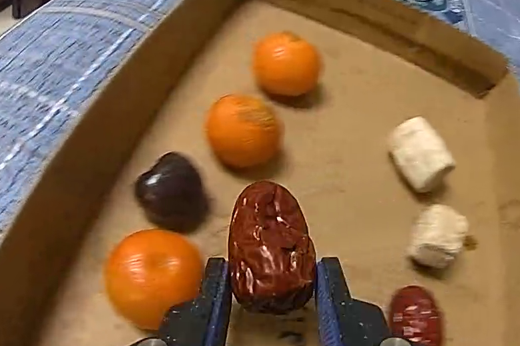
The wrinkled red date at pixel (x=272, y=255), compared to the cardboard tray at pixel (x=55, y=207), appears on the right side in the image.
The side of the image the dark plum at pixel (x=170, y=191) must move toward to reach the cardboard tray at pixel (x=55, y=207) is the left.
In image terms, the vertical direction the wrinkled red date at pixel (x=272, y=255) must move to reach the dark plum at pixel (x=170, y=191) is up.
